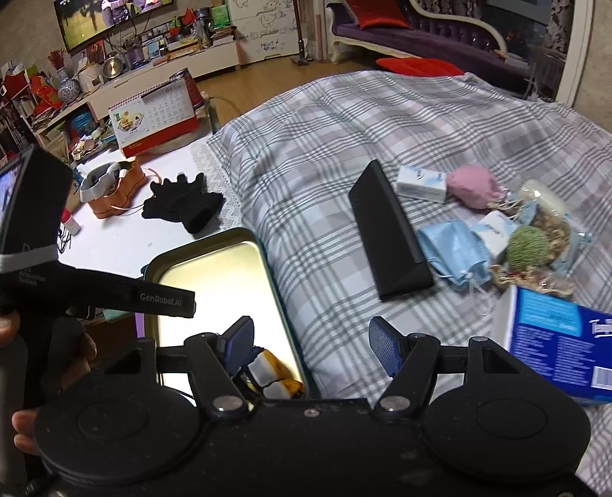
From the camera's point of view, is the surface at (266,428) or the surface at (475,313) farther away? Reply in plain English.
I think the surface at (475,313).
How far off is the surface at (268,242) from whoever took this picture, in mm? Reply in plain English.
Somewhere near 408 mm.
How far off is the surface at (318,222) from whoever took this picture, in mm? Reply in plain English.
It's about 379 mm away.
How far away from the viewer does the surface at (332,278) sit, in mm? Reply in plain English.
Approximately 329 mm.
The surface at (211,55) or the surface at (92,294): which one is nearer the camera? Reply in plain English.
The surface at (92,294) is in front.
